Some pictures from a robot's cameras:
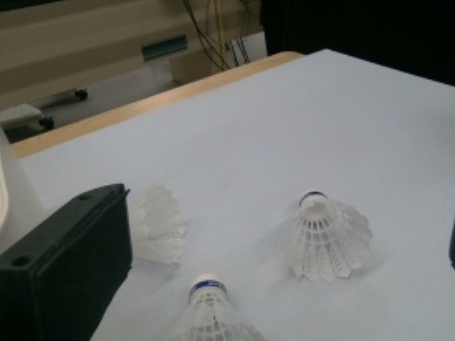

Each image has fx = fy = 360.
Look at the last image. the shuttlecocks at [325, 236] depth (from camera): 11.3 in
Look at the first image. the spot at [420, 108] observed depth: 17.2 in
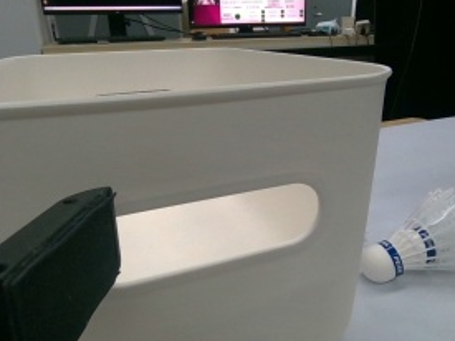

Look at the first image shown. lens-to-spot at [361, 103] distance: 18.3 in
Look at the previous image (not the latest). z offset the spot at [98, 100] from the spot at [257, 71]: 54.6 in
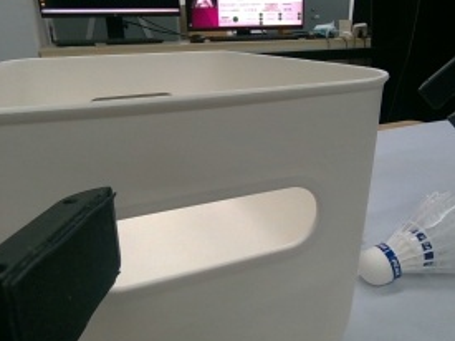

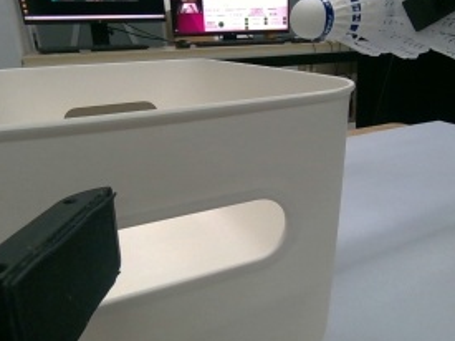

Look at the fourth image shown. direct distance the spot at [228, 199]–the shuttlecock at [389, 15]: 7.7 in
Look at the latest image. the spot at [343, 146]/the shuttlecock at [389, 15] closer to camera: the spot at [343, 146]
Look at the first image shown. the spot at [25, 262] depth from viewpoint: 2.5 in
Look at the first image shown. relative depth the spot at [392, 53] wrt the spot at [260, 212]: 34.7 in
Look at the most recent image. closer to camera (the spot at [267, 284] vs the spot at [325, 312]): the spot at [267, 284]
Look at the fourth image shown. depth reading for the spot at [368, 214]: 13.6 in
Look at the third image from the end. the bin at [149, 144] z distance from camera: 4.2 in
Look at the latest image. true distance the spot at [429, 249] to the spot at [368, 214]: 2.8 in
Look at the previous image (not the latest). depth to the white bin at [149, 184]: 4.4 in
